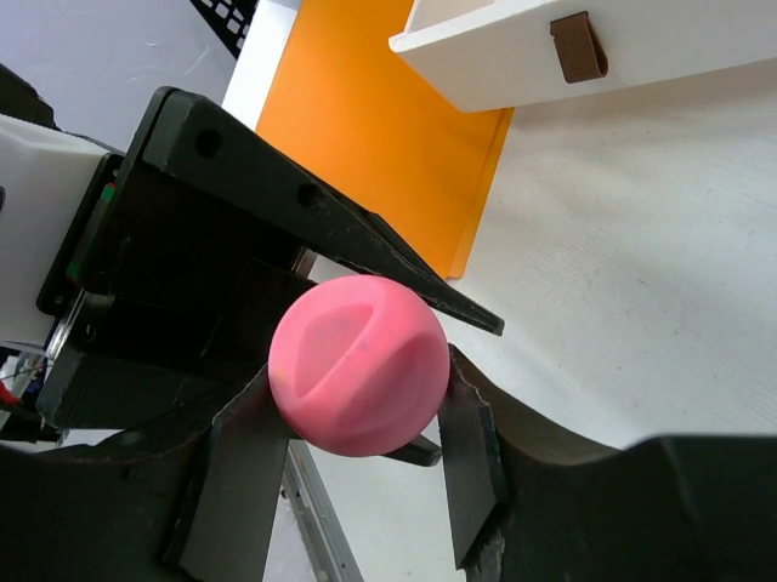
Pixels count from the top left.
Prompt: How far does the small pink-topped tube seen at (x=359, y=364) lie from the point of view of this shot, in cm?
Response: 11.0 cm

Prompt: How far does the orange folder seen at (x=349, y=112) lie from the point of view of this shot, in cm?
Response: 42.1 cm

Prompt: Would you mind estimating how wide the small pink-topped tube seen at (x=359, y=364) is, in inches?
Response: 1.7 in

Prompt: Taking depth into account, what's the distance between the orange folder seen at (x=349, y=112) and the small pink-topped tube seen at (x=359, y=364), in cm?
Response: 36.2 cm

